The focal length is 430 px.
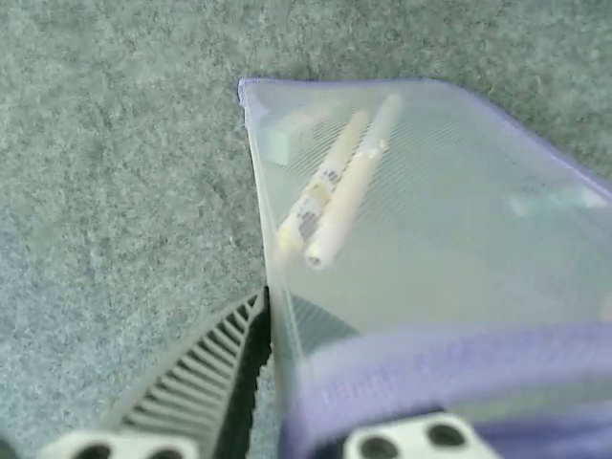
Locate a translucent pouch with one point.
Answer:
[429, 238]

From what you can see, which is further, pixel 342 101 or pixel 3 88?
pixel 3 88

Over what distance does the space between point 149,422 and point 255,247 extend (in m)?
0.193

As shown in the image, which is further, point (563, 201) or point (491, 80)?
point (491, 80)

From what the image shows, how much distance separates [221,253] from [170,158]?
6.4 cm

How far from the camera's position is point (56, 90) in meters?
0.251

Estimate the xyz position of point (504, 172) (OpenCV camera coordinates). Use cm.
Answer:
(9.2, -2.6, 19.9)

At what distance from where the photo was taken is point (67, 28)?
0.249 meters

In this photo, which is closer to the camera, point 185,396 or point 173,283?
point 185,396

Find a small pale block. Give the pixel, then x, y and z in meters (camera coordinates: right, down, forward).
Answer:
(287,135), at (-0.008, -0.043, 0.194)

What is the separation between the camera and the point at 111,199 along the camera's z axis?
0.255 m

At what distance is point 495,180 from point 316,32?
0.442ft

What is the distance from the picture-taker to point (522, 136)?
229 mm

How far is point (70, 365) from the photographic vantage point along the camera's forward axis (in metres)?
0.259

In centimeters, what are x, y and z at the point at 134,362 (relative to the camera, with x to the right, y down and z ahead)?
(-10.3, 8.0, 26.0)

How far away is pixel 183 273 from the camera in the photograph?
25.9cm

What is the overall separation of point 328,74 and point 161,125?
103mm

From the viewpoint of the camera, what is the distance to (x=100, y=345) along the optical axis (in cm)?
25.9

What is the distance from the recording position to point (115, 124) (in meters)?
0.253
